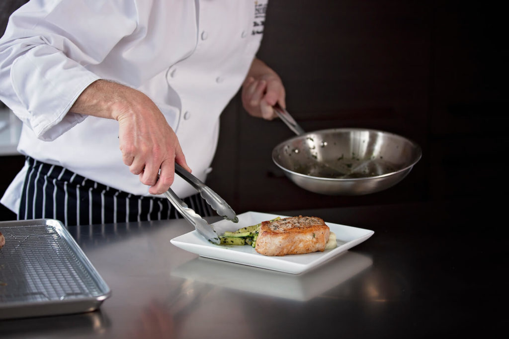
length (the white square plate)	29 centimetres
shallower of the white square plate and the stainless steel frying pan	The white square plate
depth of the metal tongs	128 centimetres
the white square plate at (261, 260) / the metal tongs at (208, 198) distance	14 centimetres
